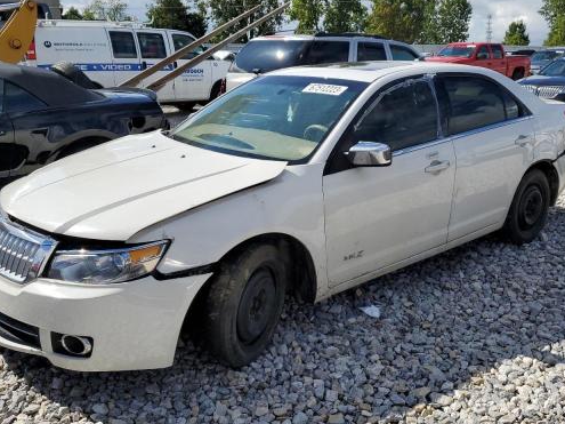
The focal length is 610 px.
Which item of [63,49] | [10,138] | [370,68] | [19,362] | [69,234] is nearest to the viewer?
[69,234]

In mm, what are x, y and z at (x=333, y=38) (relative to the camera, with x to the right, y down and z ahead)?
(847, -2857, 10045)

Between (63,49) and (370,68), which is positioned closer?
(370,68)

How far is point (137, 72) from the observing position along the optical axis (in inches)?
533

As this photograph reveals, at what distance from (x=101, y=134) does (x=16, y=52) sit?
20.6 ft

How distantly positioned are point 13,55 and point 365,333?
9997 millimetres

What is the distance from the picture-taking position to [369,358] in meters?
3.54

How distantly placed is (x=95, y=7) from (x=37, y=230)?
65399 millimetres

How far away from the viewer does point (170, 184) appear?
327 cm

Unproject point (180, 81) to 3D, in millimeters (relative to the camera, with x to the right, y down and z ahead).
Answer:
(-2330, -2992, 14150)

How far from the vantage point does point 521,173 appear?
4982 millimetres

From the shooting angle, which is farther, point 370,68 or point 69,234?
point 370,68

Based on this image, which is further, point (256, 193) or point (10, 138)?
point (10, 138)

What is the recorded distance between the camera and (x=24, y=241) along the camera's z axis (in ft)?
10.1

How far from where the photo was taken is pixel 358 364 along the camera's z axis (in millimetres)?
3483

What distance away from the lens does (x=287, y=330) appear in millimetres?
3801

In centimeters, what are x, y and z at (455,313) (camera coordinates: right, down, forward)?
(117, 68, 410)

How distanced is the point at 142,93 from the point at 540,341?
5.18m

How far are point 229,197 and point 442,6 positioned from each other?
70512 mm

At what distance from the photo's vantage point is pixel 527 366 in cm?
344

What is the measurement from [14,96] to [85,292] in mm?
3776

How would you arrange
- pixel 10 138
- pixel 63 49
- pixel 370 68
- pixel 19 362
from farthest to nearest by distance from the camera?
pixel 63 49 → pixel 10 138 → pixel 370 68 → pixel 19 362

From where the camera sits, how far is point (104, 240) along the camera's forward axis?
2.87 m
